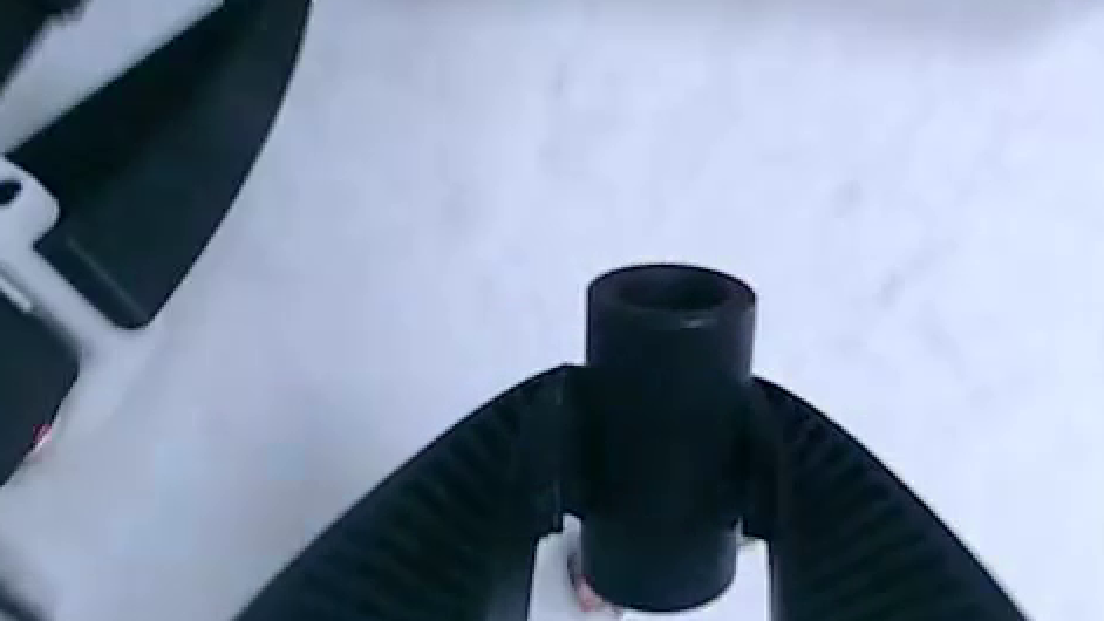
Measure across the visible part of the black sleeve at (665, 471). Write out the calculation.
Actual size: about 4.5 cm
Opposite edges: (645, 613), (694, 267)
Size in pixels = sqrt((694 - 645)^2 + (613 - 267)^2) = 349 px
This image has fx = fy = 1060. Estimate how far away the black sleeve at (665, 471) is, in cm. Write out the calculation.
Depth = focal length * actual size / size in pixels = 1060 * 4.5 / 349 = 13.7 cm
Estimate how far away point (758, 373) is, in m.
0.259
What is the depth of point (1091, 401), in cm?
25.1
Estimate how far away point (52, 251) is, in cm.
15.9
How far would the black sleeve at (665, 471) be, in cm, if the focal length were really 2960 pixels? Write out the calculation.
Depth = focal length * actual size / size in pixels = 2960 * 4.5 / 349 = 38.2 cm
